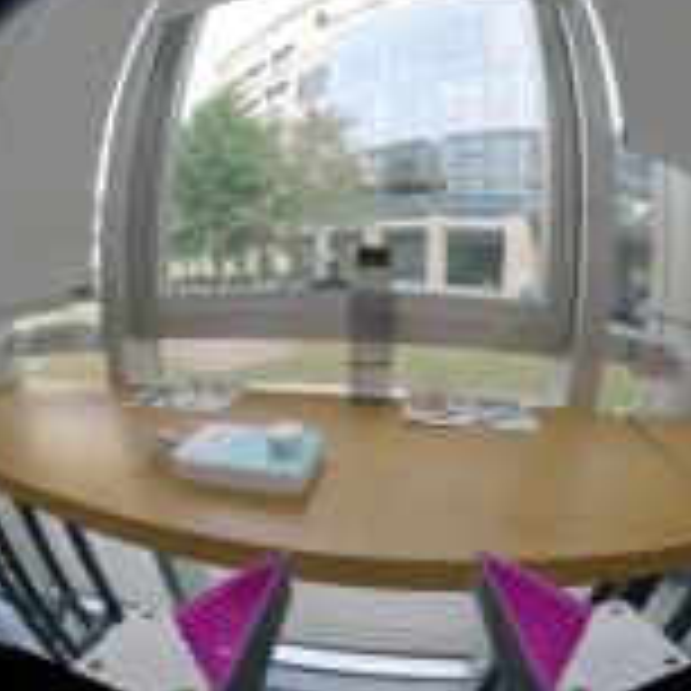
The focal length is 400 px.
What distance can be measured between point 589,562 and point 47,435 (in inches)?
29.95

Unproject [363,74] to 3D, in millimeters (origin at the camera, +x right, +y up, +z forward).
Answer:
(23, 576, 679)

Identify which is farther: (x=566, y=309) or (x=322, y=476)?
(x=566, y=309)

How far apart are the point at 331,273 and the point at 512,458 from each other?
486mm

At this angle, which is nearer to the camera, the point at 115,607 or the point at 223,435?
the point at 223,435

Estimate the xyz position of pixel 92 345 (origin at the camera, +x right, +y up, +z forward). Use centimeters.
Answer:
(-59.2, 2.4, 78.5)

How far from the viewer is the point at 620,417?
588 mm

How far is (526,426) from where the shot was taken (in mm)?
552

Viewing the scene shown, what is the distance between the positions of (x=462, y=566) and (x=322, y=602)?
1.09 m

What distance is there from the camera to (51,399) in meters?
0.67

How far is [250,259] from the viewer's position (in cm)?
80.1

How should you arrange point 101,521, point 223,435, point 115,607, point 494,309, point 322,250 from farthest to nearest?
1. point 115,607
2. point 322,250
3. point 494,309
4. point 223,435
5. point 101,521

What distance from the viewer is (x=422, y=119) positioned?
0.68 m

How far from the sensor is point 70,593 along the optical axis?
39.34 inches

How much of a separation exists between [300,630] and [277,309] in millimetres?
1153

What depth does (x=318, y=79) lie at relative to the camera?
69.9 centimetres

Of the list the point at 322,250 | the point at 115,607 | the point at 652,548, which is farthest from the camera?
the point at 115,607

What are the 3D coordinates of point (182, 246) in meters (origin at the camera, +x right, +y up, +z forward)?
(-0.367, 0.235, 0.824)

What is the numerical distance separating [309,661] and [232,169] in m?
1.50

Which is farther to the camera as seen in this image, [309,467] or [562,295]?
[562,295]

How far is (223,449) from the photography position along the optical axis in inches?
16.48

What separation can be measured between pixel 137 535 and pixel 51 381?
0.73 m

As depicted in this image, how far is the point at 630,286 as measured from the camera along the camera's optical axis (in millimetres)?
841
